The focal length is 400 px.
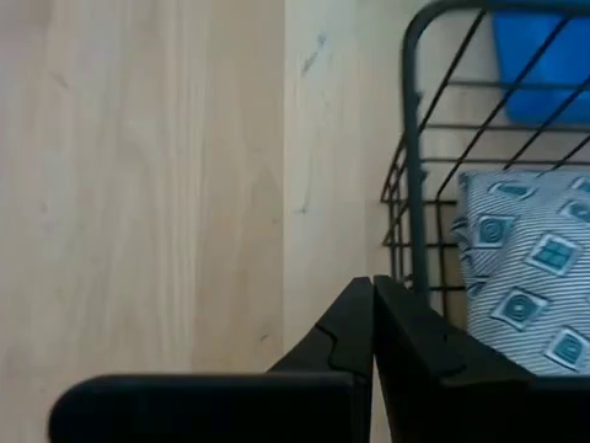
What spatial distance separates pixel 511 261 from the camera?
6.49 inches

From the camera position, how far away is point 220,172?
0.779 feet

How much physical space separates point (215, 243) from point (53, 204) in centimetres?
9.2

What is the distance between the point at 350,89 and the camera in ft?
0.820

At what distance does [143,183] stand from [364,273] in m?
0.138

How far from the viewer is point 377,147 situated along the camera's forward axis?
0.795 feet

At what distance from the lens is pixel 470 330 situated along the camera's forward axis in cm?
16.2

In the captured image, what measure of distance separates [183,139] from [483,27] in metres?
0.216

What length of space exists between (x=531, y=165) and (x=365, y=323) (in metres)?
0.226

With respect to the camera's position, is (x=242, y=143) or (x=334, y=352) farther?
(x=242, y=143)

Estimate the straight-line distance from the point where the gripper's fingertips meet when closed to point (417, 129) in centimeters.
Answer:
5.1

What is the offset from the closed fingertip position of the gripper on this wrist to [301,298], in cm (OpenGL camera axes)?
(-1.6, -2.4, -11.5)

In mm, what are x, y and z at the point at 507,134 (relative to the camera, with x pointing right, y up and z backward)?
(139, 57, -246)

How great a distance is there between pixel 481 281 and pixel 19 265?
0.237 metres

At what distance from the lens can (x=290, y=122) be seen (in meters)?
0.245

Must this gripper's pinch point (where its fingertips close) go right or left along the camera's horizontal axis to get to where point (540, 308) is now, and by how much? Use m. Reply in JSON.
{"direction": "right", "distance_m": 0.082}

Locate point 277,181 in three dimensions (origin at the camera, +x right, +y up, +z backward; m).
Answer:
(-0.010, 0.024, -0.237)

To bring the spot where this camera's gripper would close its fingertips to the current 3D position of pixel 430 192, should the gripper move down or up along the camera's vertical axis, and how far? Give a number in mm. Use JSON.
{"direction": "up", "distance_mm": 37}

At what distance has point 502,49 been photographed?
0.244m

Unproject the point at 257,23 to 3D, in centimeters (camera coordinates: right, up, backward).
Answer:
(-2.4, 12.8, -25.9)

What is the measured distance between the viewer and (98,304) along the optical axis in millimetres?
221

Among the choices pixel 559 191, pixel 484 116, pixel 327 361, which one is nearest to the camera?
pixel 327 361

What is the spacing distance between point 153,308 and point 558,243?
20.5 centimetres

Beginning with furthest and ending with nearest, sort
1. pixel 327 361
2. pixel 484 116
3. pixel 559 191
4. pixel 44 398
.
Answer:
pixel 484 116 > pixel 44 398 > pixel 559 191 > pixel 327 361

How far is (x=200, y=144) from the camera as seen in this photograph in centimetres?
24.1

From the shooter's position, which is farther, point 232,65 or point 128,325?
point 232,65

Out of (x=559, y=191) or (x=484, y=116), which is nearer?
(x=559, y=191)
